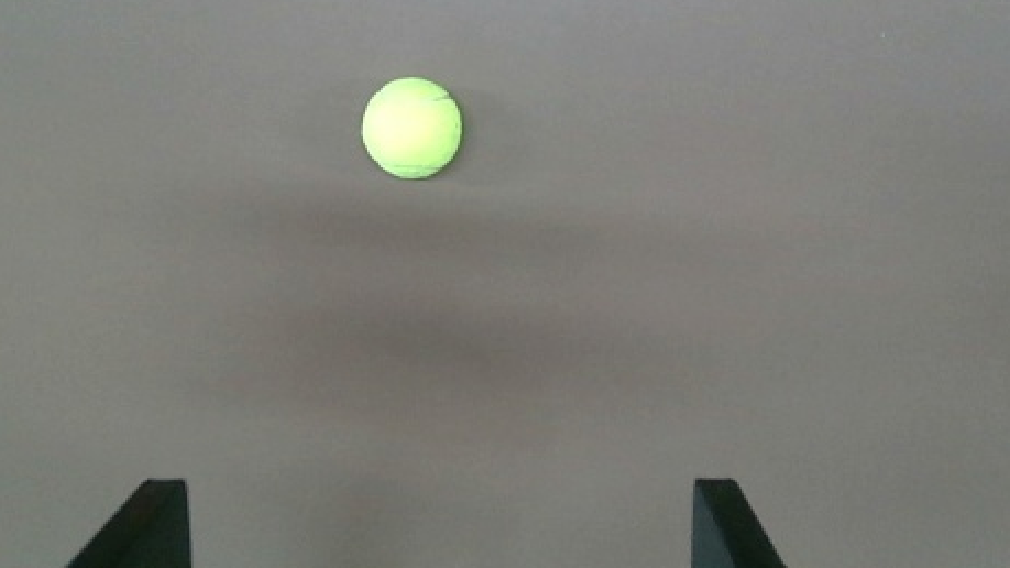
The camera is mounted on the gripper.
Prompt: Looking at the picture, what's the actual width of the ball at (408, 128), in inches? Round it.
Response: 3 in

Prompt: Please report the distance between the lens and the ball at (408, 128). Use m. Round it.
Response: 0.55 m

